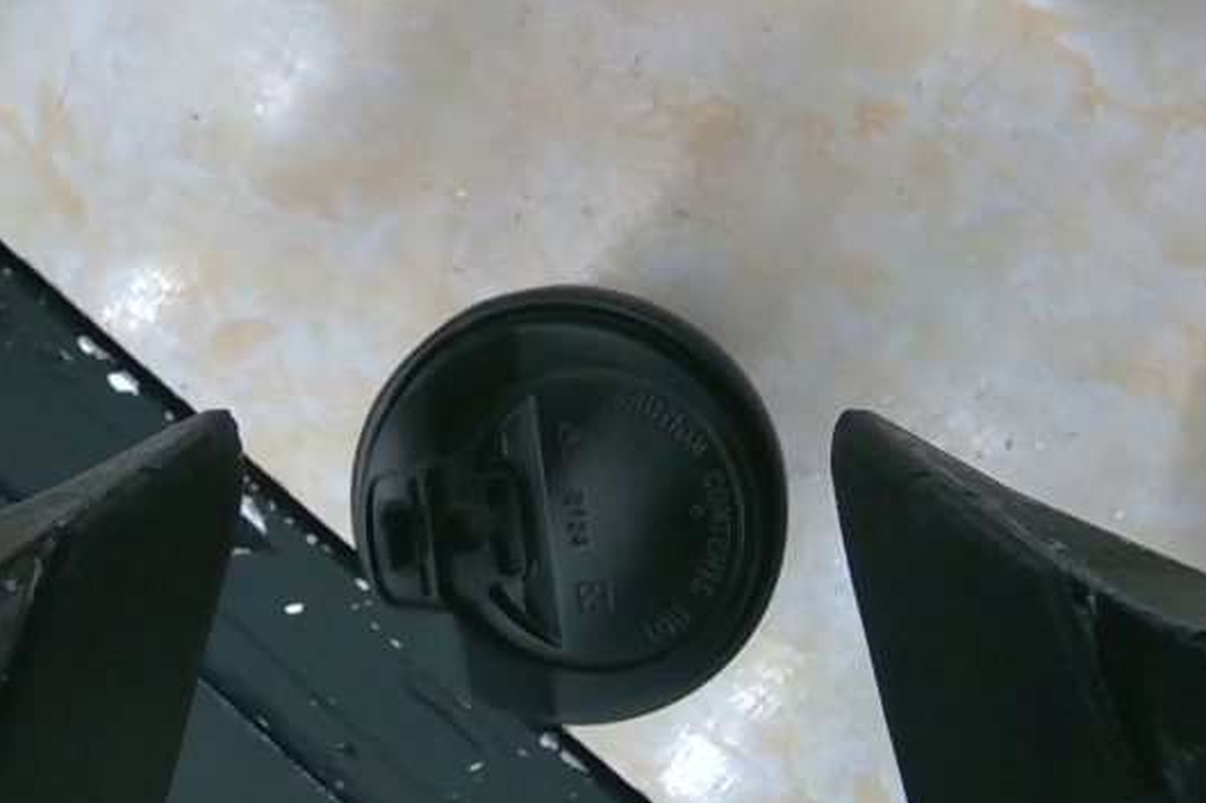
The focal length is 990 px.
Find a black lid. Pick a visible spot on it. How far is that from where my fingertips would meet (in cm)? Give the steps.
Where the fingertips would meet: at (536, 429), depth ≈ 14.9 cm
Black lid: at (572, 515), depth ≈ 18.9 cm
Forward = object depth - fingertip depth = 18.9 - 14.9 = 4.0 cm
Right of the fingertips ≈ 0.6 cm
Down from the fingertips ≈ 2.2 cm
Straight-line distance = √(forward² + right² + down²) = √(4.0² + 0.6² + 2.2²) = 4.6 cm
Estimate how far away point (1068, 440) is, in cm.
28.8
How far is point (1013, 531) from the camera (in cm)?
9.6
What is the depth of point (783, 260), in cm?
29.9
